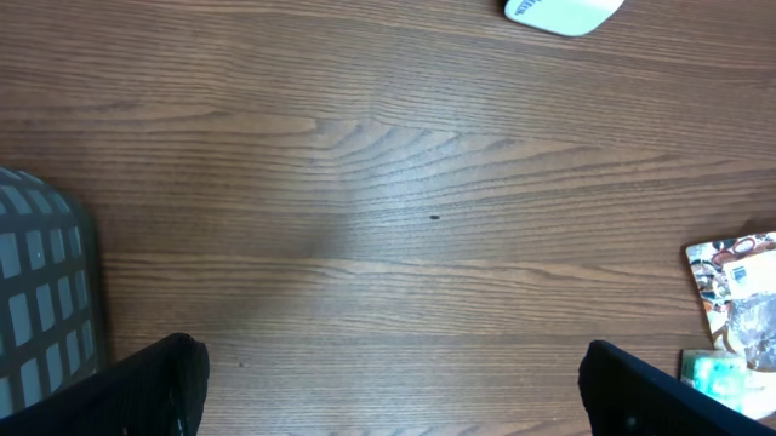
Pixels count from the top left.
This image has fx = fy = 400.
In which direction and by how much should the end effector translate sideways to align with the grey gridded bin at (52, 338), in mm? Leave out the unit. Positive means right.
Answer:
-200
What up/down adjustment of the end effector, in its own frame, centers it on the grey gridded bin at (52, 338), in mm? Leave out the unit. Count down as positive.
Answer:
93
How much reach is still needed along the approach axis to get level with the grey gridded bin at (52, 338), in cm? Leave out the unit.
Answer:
10.5
